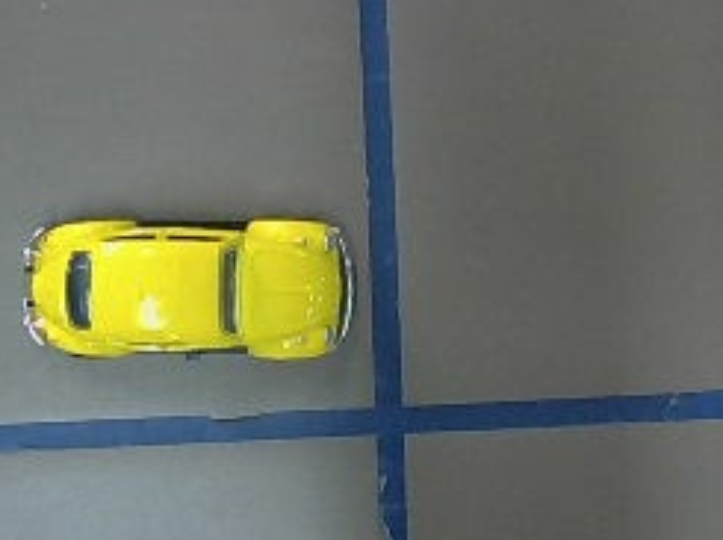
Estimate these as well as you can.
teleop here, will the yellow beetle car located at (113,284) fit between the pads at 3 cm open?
No.

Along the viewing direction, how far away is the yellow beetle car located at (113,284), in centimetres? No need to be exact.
Around 46 cm.

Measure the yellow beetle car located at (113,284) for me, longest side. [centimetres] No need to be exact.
Around 11 cm, longest side.

